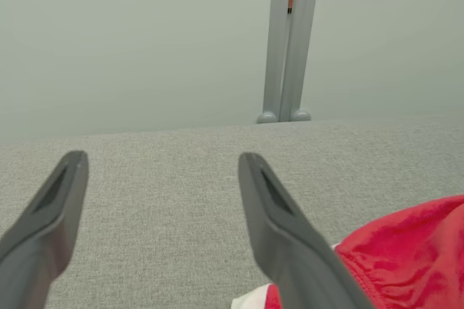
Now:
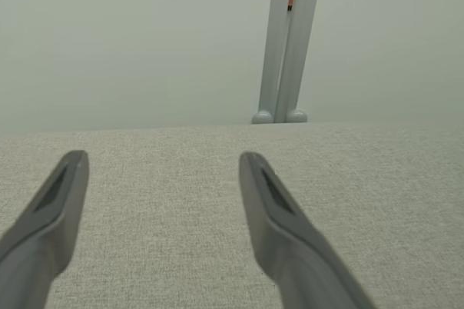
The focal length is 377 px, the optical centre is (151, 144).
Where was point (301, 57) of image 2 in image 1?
[302, 58]
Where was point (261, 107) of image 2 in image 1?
[265, 107]
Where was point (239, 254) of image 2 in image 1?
[241, 239]
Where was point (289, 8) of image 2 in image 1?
[288, 11]
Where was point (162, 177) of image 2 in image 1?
[170, 174]
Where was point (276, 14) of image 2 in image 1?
[277, 18]
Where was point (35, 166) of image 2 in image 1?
[52, 167]
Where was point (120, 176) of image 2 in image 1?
[131, 174]
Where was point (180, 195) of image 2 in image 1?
[187, 189]
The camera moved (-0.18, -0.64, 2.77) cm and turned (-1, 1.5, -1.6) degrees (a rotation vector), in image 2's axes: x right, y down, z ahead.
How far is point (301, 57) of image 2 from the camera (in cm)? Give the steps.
In image 1: (302, 58)
Lens distortion: small
Corrected for the turn = (302, 58) rotated by (1, -1.5, 1.6) degrees = (294, 56)
Parallax in x = 294 − 301 = -7 px, too small to triangulate
Depth ≈ 68.0 cm
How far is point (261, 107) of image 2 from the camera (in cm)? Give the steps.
In image 1: (265, 107)
Lens distortion: small
Corrected for the turn = (265, 107) rotated by (1, -1.5, 1.6) degrees = (256, 104)
Parallax in x = 256 − 261 = -5 px, too small to triangulate
Depth ≈ 73.4 cm
